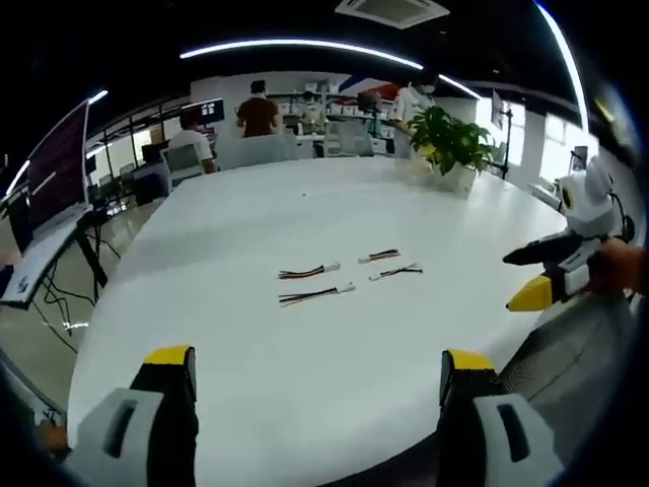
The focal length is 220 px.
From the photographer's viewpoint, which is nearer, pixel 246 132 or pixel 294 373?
pixel 294 373

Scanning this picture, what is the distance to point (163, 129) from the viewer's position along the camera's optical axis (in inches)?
149.05

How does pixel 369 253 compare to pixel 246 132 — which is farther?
pixel 246 132

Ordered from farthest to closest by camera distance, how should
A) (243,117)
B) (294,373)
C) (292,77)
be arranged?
(292,77) → (243,117) → (294,373)

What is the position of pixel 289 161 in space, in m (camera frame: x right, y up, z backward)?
(-0.174, 0.487, -1.074)

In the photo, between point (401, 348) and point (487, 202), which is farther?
point (487, 202)

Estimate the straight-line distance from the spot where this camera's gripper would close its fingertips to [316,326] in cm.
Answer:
11.9

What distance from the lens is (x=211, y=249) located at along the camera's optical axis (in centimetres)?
37.3

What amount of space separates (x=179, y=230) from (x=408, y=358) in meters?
0.53

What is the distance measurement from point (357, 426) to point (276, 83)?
6.21 metres

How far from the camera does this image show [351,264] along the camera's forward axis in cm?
33.5

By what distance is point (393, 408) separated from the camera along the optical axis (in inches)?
5.96

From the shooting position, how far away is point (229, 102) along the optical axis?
13.423 ft

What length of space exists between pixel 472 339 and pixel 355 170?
2.686 ft

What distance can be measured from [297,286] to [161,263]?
0.28 m

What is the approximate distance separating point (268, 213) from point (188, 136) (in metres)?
2.00

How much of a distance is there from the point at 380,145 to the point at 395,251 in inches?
129.61

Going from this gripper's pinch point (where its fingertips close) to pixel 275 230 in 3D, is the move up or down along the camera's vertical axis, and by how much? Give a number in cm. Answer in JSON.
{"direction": "up", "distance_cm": 9.4}

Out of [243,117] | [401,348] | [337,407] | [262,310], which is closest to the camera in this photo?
[337,407]

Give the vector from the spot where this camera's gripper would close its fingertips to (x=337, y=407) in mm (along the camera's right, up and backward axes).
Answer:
(17, -91, -33)

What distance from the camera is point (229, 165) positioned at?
3.337 feet

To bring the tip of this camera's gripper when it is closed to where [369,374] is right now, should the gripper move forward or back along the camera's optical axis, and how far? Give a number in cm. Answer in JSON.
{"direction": "forward", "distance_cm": 6.0}

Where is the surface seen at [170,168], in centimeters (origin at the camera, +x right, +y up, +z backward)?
(-162.0, 89.2, -174.5)

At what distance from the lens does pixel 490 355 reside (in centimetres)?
17.8

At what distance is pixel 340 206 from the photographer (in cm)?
52.8

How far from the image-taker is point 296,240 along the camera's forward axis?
1.292 ft

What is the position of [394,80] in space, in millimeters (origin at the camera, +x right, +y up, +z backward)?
(2085, 4878, -4354)
